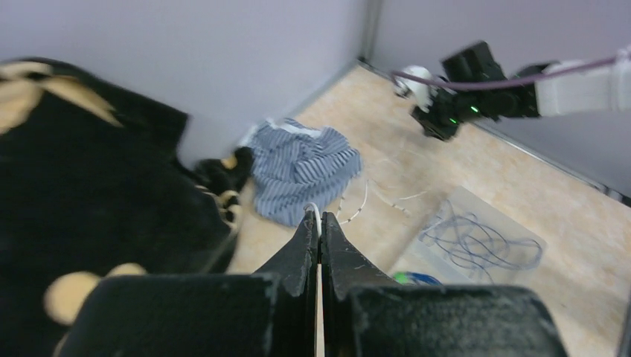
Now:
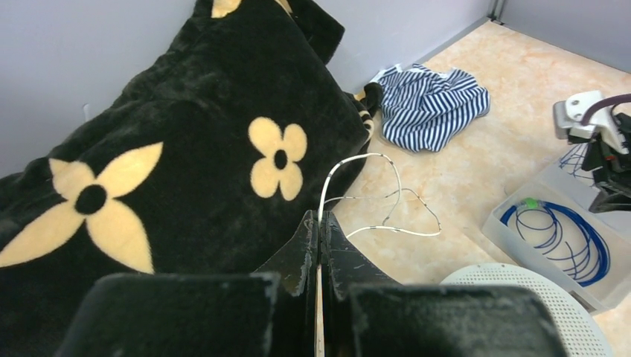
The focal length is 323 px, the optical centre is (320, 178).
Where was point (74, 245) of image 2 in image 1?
out of view
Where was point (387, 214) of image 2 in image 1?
hidden
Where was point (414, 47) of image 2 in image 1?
[287, 98]
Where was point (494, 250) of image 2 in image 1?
hidden
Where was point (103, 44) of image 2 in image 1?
out of view
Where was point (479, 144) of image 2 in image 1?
[354, 211]
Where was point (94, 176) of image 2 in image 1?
out of view
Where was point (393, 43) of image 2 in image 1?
[262, 99]
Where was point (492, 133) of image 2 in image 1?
[366, 197]
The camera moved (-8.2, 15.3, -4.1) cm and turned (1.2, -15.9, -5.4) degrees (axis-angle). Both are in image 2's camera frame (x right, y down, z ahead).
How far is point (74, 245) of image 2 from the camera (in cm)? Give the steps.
Match in image 1: out of view, so can't triangulate
Estimated depth ≈ 28.7 cm
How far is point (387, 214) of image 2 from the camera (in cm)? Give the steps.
Match in image 1: hidden, so can't triangulate
Estimated depth ≈ 55.2 cm
